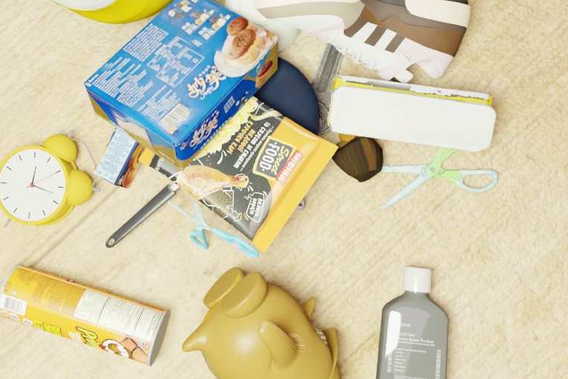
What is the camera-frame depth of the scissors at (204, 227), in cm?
89.4
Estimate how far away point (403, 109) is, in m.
0.868
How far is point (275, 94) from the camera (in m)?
0.926
